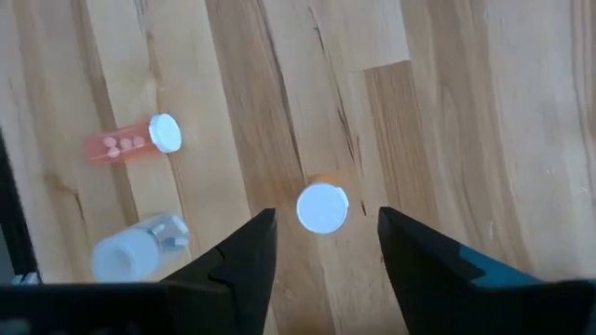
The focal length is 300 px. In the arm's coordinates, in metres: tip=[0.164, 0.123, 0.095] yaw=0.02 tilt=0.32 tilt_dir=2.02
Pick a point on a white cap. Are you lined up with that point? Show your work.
White cap: at (321, 205)
Going straight down, the gripper lands at: (336, 197)
Error right in the image ≈ -0.007 m
Error up in the image ≈ -0.004 m
Image right, in the arm's axes = (cos(yaw), sin(yaw)) = (cos(0.02), sin(0.02)) = (1.000, 0.020)
Image up, in the arm's axes = (-sin(yaw), cos(yaw)) = (-0.020, 1.000)
Move = error right × image right + error up × image up = -0.007 × (1.000, 0.020) + (-0.004) × (-0.020, 1.000) = (-0.007, -0.004) m
Goal = tip + move = (0.164, 0.123) + (-0.007, -0.004) = (0.157, 0.119) m
Distance to move = √((-0.007)² + (-0.004)²) = 0.008 m
Lined up (within 0.02 m)? 0.008 < 0.02, so yes
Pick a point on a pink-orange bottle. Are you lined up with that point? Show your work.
Pink-orange bottle: at (154, 136)
Going straight down, the gripper lands at: (336, 197)
Error right in the image ≈ -0.120 m
Error up in the image ≈ 0.033 m
Image right, in the arm's axes = (cos(yaw), sin(yaw)) = (cos(0.02), sin(0.02)) = (1.000, 0.020)
Image up, in the arm's axes = (-sin(yaw), cos(yaw)) = (-0.020, 1.000)
Move = error right × image right + error up × image up = -0.120 × (1.000, 0.020) + 0.033 × (-0.020, 1.000) = (-0.121, 0.031) m
Goal = tip + move = (0.164, 0.123) + (-0.121, 0.031) = (0.043, 0.154) m
Distance to move = √((-0.121)² + 0.031²) = 0.125 m
Lined up (within 0.02 m)? 0.125 ≥ 0.02, so no
